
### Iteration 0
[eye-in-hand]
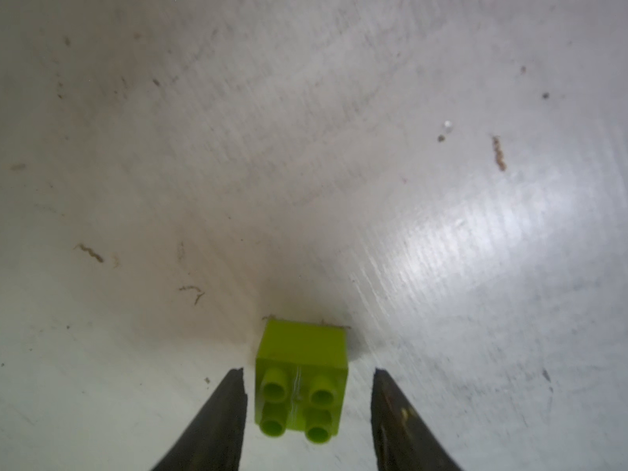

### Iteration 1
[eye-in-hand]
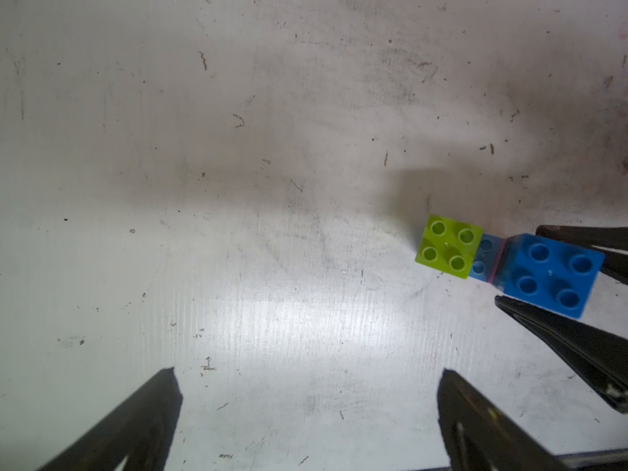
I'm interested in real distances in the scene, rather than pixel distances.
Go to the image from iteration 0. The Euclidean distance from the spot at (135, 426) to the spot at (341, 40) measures 187 mm.
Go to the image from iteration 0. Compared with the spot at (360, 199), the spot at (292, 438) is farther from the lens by 41 mm.
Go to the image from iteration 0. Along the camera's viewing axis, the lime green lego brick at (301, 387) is 88 mm out.
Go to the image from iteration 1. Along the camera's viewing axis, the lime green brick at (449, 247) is 181 mm out.
